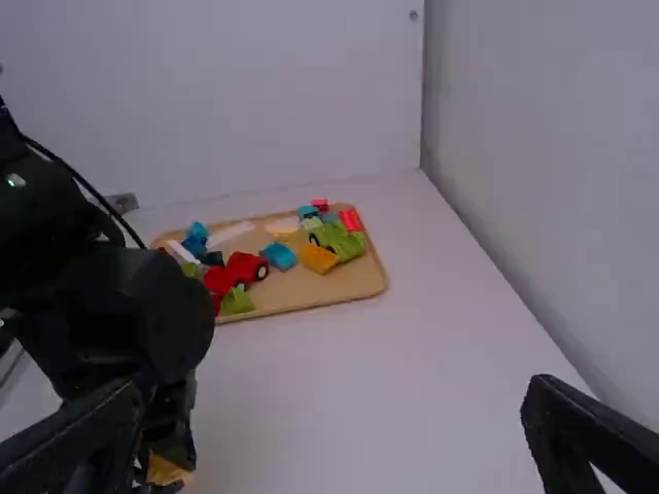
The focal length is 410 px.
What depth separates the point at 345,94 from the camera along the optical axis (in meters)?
0.800

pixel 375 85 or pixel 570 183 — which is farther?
pixel 375 85

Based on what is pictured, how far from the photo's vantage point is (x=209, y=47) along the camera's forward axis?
2.369ft

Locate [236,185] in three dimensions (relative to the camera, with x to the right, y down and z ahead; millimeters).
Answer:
(-206, -144, 879)

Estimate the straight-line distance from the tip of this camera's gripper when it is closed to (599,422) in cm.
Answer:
5.3

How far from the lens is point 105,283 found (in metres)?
0.207

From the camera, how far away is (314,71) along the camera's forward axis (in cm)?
76.9

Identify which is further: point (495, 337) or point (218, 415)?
point (495, 337)

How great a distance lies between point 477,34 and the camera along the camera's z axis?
2.012ft

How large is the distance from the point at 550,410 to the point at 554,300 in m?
0.498

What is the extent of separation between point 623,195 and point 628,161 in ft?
0.107

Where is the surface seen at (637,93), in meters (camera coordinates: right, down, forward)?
(0.269, -0.139, 0.351)

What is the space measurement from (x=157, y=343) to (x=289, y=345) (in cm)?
31.5

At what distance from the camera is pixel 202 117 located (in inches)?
31.09

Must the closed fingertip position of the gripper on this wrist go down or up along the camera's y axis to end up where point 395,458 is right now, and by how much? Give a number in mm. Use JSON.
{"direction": "down", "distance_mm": 165}

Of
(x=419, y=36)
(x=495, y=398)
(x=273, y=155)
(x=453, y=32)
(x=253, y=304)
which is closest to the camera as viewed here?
(x=495, y=398)

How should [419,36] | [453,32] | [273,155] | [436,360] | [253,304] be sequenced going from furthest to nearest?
1. [273,155]
2. [419,36]
3. [453,32]
4. [253,304]
5. [436,360]

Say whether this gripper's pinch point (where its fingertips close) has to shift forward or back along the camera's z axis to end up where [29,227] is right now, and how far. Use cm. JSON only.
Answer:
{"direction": "forward", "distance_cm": 12.3}

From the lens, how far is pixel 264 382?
0.475 metres

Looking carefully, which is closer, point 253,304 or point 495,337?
point 495,337

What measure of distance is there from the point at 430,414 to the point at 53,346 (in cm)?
34.7

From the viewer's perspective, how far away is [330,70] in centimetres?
77.2

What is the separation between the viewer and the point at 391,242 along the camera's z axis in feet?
2.248

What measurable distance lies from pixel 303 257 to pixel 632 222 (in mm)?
422

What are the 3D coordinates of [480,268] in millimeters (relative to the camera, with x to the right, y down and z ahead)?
(227, 25, 613)

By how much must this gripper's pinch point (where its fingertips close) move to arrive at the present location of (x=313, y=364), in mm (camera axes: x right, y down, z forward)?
(-22, 102, 395)

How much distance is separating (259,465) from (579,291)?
1.318 feet
